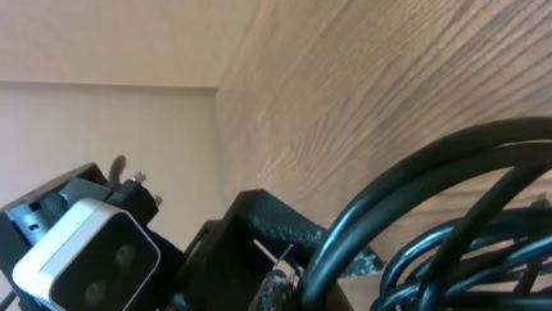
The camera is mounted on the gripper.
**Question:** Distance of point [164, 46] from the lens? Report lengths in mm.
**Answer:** roughly 810 millimeters

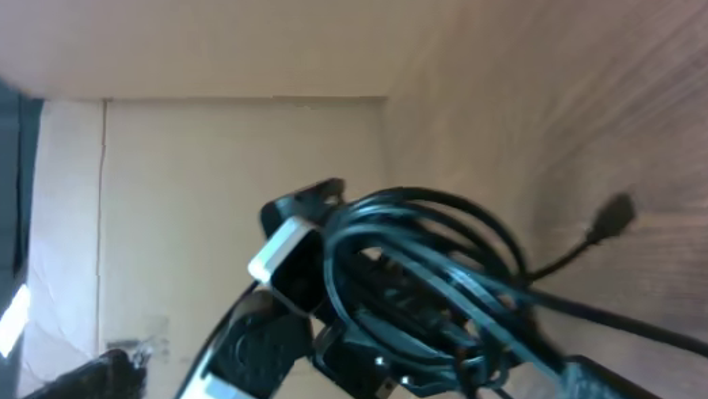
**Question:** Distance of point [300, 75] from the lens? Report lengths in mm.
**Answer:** roughly 887 millimeters

